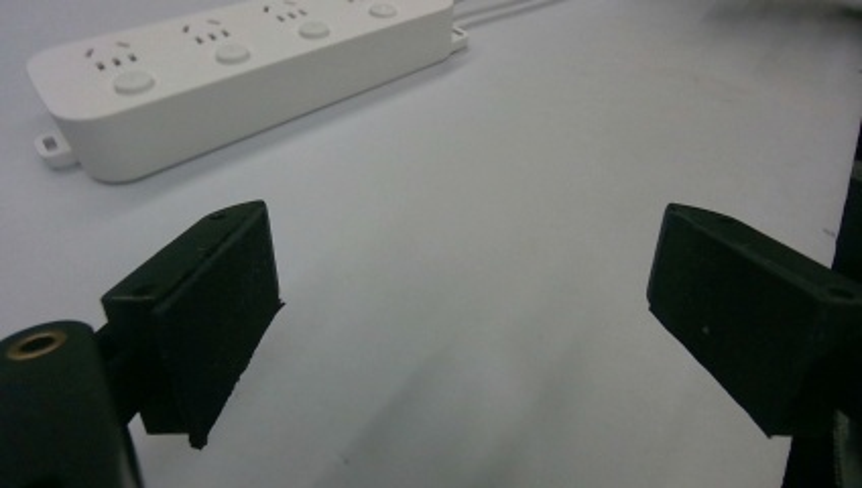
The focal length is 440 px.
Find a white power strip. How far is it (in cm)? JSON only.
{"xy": [165, 88], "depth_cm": 17.7}
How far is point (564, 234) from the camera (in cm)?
17.6
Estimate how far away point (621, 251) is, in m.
0.171
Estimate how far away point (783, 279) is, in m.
0.066
